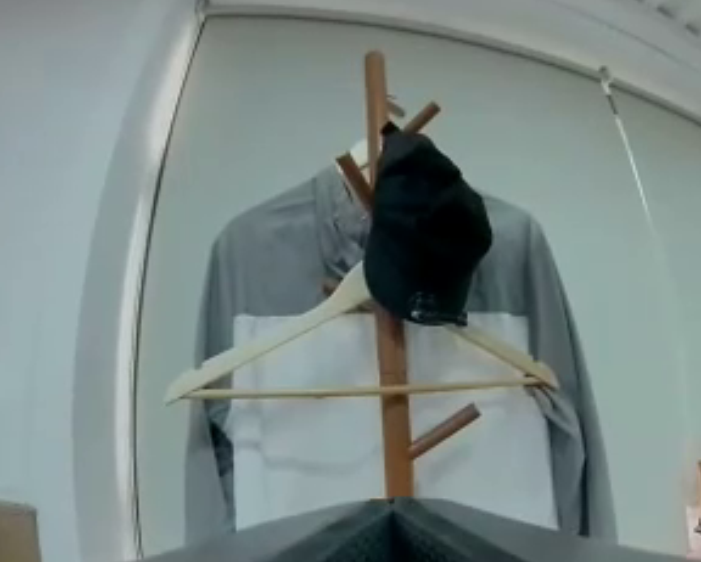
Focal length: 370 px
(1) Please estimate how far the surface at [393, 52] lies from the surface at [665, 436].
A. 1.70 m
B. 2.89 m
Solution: A
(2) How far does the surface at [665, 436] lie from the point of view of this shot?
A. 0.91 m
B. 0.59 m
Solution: A
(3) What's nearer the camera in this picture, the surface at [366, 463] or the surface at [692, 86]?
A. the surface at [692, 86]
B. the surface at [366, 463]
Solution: B
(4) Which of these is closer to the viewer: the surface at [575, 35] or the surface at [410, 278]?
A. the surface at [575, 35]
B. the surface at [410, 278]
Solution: B
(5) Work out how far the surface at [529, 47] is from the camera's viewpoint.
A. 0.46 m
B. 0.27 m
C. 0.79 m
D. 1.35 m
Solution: D
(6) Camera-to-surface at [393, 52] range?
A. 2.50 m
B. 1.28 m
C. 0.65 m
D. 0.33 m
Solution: B
